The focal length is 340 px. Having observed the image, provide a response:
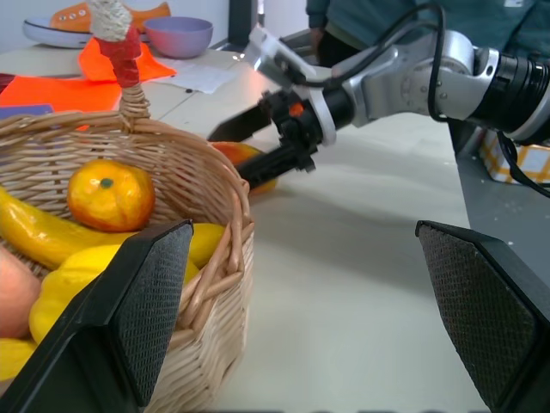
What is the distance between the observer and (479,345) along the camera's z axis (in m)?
0.073

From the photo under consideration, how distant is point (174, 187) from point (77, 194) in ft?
0.205

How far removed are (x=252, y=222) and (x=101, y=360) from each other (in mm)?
115

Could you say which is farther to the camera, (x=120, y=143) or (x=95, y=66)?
(x=95, y=66)

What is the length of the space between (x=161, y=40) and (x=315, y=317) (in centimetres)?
61.7

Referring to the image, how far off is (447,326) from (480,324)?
0.016 m

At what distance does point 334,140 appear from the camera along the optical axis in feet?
0.987

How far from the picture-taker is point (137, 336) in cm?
6.6

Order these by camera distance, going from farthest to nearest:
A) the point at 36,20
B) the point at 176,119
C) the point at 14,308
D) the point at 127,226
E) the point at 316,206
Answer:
the point at 36,20
the point at 176,119
the point at 316,206
the point at 127,226
the point at 14,308

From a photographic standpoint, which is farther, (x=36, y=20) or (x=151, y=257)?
(x=36, y=20)

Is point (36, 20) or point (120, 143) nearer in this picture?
point (120, 143)

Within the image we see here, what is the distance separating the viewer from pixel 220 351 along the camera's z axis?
0.167m

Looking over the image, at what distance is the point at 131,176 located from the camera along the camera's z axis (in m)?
0.230

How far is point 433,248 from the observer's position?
95 millimetres

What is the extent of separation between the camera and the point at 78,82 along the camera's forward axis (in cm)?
52.9

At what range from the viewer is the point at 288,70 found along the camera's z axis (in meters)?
0.284

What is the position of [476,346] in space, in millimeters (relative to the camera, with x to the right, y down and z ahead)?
(44, 30, 74)

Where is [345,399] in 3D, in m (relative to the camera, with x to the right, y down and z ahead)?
(0.040, 0.110, 0.193)

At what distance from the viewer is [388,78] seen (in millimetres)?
290

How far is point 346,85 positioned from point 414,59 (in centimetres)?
5.8

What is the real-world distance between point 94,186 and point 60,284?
0.074m

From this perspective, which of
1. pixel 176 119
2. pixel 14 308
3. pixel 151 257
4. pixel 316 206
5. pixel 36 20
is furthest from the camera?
pixel 36 20

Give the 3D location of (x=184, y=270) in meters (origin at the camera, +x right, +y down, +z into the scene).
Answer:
(-0.026, 0.018, 0.097)
